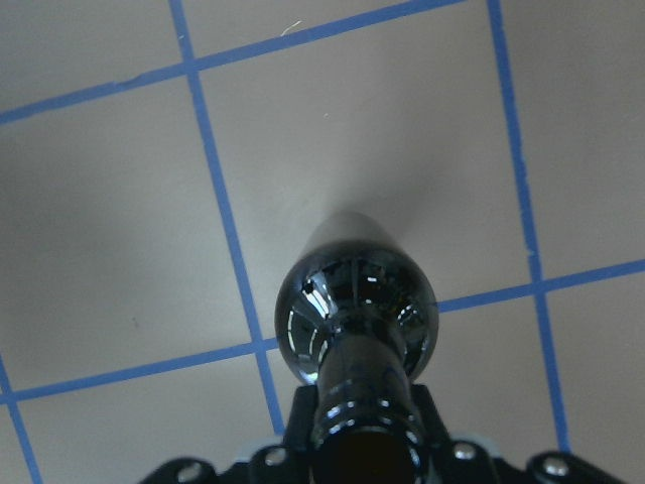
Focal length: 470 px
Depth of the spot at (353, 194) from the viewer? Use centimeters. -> 38.5 cm.
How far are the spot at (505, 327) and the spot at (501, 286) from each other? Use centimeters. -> 3.5 cm.
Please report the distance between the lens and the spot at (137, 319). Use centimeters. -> 41.1 cm.
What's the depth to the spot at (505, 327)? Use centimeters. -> 39.3 cm.
